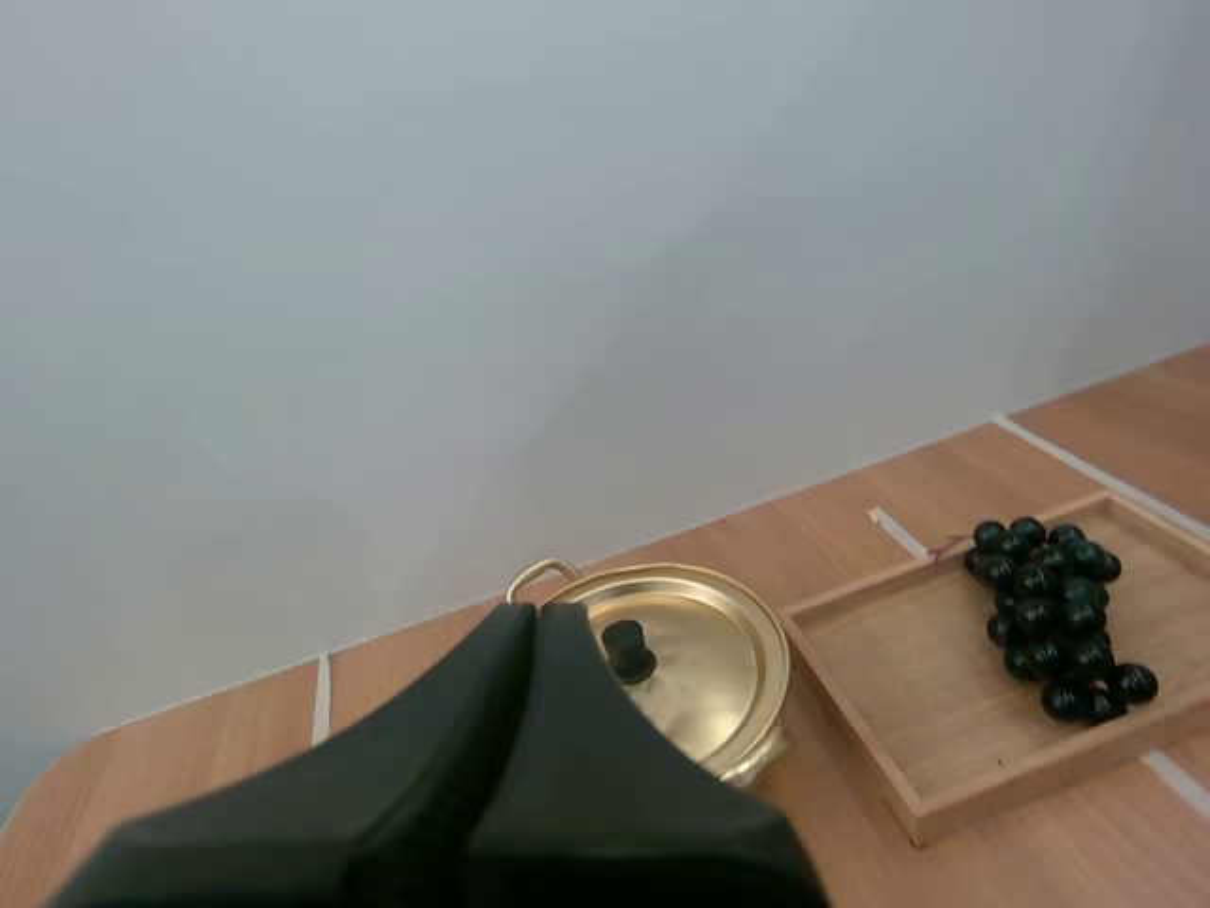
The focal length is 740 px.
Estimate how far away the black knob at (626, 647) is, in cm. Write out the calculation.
Actual size ≈ 3.3 cm
Opposite edges: (614, 622), (642, 680)
Apparent size = sqrt((642 - 614)^2 + (680 - 622)^2) = 64 px
Depth = focal length * actual size / apparent size = 740 * 3.3 / 64 = 38.2 cm
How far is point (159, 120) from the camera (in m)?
0.395
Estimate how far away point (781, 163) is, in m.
0.501
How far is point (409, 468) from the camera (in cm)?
52.8
